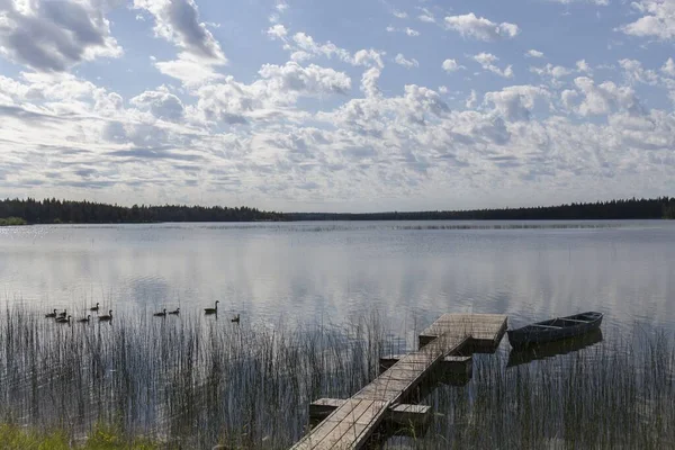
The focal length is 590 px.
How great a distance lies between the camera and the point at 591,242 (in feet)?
174

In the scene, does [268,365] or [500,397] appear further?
[268,365]

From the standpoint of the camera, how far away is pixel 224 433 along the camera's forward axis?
820 centimetres

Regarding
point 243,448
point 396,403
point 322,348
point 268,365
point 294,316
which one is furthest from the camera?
point 294,316

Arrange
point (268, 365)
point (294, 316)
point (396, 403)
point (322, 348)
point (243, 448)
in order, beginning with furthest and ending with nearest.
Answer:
point (294, 316)
point (322, 348)
point (268, 365)
point (396, 403)
point (243, 448)

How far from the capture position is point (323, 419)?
9.03 meters

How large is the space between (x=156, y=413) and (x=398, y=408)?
3.97 meters

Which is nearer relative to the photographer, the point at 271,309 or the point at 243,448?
the point at 243,448

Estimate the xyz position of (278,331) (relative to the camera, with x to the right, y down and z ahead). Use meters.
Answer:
(-1.63, 2.94, 16.34)

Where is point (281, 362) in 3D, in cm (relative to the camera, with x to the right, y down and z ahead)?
(-108, 267, 1145)

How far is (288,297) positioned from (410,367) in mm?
11934

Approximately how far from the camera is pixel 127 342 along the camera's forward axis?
13953 mm

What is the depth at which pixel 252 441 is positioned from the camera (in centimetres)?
819

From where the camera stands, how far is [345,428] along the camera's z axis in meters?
7.93

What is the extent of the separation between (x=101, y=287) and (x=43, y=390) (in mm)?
17028

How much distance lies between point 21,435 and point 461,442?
5686mm

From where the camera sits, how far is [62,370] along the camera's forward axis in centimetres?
1118

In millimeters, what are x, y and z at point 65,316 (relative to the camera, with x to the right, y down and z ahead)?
(-8363, 2822, 18188)

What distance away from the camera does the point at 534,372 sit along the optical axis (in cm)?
1229

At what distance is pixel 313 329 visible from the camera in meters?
16.5

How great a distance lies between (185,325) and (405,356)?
7.65 metres

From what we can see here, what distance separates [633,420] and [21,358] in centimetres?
1174
